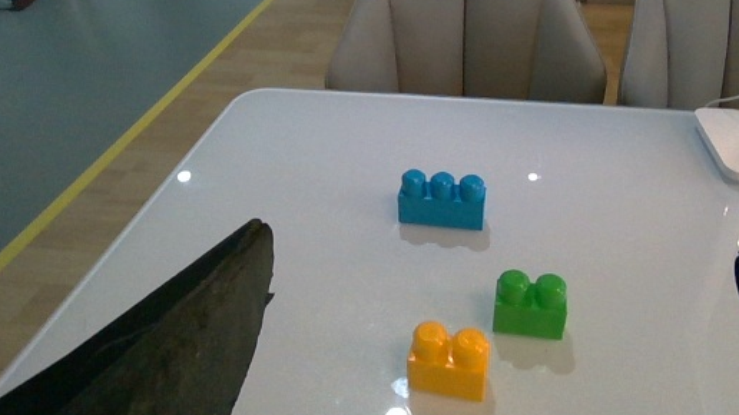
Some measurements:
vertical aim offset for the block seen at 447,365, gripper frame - 31.8 centimeters down
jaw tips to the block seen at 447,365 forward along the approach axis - 21.5 centimeters
